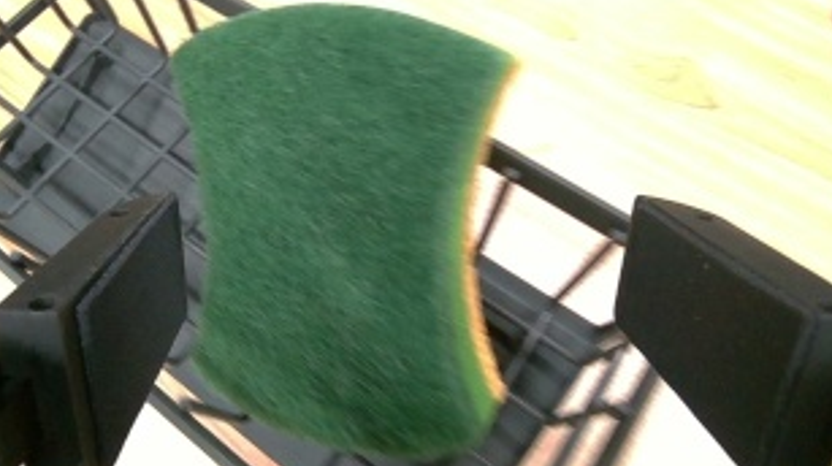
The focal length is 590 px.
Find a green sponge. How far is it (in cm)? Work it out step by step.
Pixel: (340, 93)
Opposite edges: (331, 446), (346, 7)
Span in the image = sqrt((346 - 331)^2 + (446 - 7)^2) = 439 px
Physical span: about 9.8 cm
Distance = focal length * physical span / span in the image = 590 * 9.8 / 439 = 13.2 cm
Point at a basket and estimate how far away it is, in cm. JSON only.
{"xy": [31, 4], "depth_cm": 22.0}
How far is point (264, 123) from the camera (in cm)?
12.8
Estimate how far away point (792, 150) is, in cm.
24.4
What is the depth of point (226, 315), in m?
0.143
